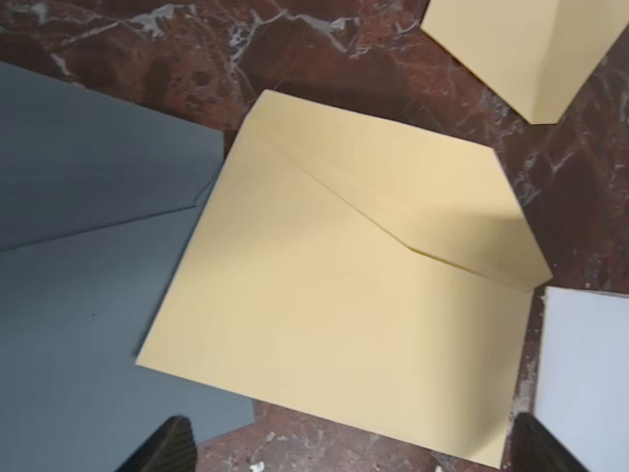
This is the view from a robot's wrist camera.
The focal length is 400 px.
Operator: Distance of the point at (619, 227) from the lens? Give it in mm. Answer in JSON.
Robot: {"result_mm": 318}
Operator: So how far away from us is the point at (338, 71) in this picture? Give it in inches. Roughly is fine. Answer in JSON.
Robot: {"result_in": 8}
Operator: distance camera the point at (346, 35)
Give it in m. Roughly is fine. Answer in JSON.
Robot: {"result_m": 0.22}
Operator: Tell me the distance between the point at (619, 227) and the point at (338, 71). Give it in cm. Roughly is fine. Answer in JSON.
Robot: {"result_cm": 28}
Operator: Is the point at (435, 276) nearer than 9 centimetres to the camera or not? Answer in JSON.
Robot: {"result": false}
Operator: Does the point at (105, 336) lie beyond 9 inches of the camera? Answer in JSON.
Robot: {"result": false}
